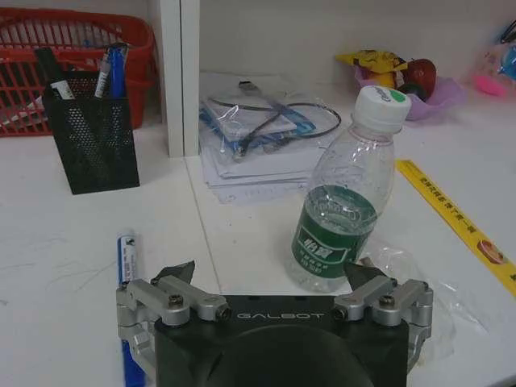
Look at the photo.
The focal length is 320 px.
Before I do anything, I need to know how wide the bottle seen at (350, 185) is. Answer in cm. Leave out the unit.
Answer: 5.9
